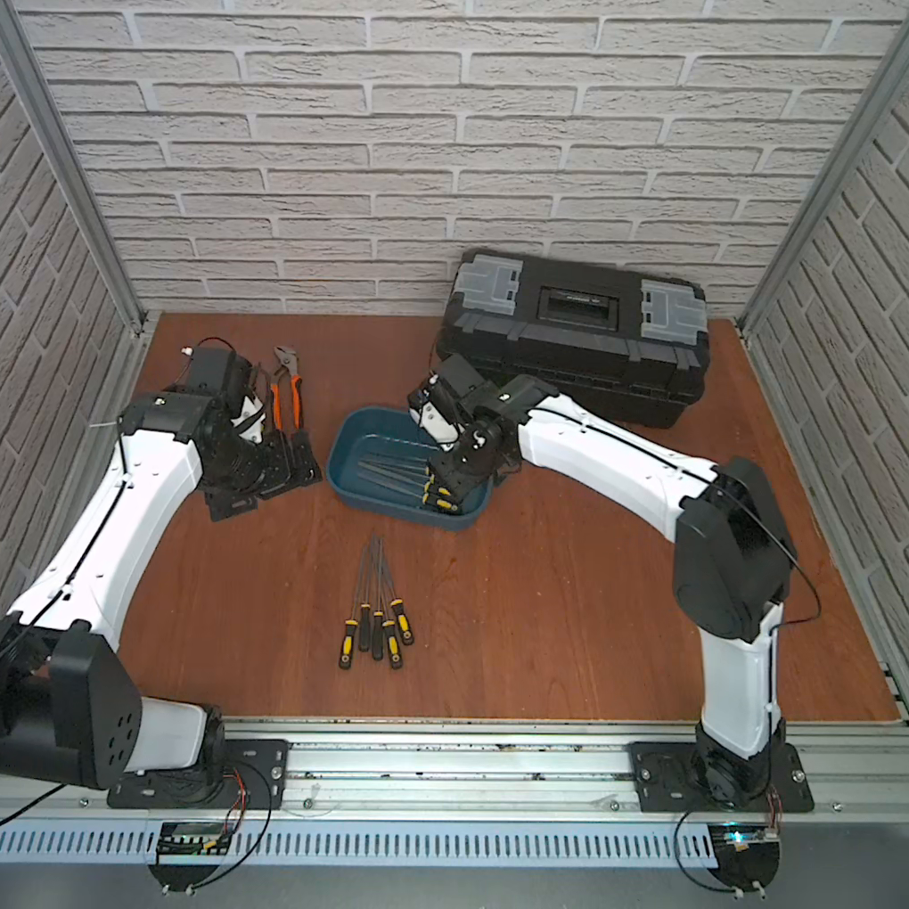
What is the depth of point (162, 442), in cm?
54.5
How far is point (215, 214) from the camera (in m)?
1.098
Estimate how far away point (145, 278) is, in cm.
120.3
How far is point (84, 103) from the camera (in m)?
0.945
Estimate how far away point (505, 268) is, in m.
1.061
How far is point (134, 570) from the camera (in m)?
0.481
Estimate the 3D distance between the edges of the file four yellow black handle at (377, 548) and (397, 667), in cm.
16.2
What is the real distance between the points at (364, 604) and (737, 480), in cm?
52.9
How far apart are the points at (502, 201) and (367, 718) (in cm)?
79.7
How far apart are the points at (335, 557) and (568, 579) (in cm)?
33.3
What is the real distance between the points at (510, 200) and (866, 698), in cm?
85.7
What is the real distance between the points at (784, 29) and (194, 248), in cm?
96.2
